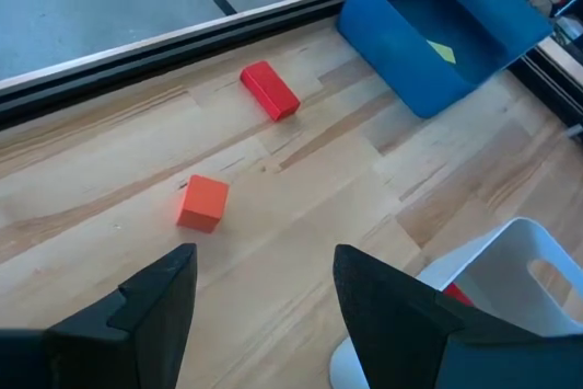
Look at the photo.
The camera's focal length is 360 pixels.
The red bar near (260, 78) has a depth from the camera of 13.8 inches.
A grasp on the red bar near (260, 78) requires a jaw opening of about 1.3 inches.
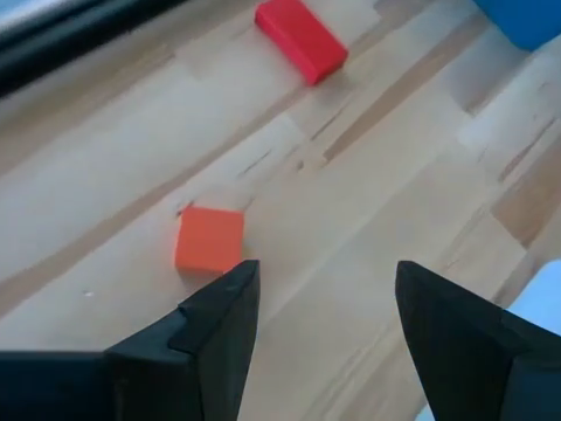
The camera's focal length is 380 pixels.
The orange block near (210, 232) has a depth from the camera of 7.1 inches.
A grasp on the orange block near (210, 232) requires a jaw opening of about 1.2 inches.
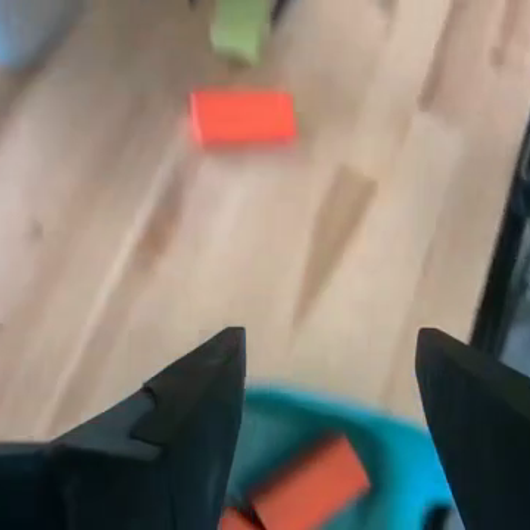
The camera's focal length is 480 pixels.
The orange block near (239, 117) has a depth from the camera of 11.2 inches.
